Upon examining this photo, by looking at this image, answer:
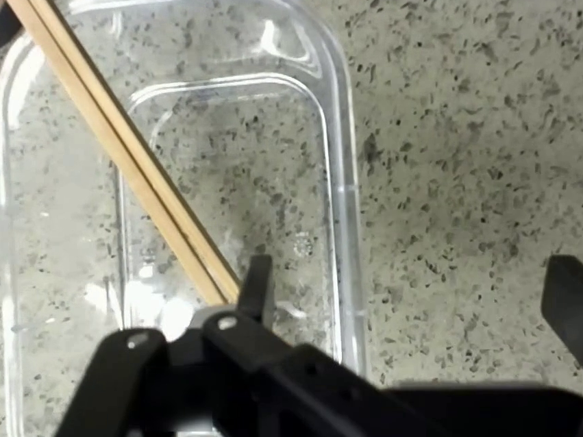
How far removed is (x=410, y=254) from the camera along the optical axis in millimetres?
217

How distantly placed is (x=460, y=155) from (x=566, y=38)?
0.07 meters

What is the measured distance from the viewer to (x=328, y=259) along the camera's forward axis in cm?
22.2

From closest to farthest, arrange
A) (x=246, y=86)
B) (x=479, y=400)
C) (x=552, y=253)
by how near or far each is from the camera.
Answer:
(x=479, y=400) < (x=552, y=253) < (x=246, y=86)

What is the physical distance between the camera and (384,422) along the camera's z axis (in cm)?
7.5

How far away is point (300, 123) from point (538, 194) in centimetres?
10.7

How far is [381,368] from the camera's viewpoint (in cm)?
21.8

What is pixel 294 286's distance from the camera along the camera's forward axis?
224 mm

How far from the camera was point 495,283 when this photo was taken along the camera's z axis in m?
0.21

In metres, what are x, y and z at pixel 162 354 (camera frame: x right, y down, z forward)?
(-0.027, 0.028, 0.106)

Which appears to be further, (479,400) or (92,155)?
(92,155)

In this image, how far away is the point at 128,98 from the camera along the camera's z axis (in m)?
0.24

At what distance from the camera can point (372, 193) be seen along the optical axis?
22.0cm

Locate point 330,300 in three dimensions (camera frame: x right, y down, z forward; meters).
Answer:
(0.017, 0.036, 0.221)

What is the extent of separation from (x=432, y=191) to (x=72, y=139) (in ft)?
0.56

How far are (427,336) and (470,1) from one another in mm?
146

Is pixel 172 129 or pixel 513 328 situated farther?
pixel 172 129

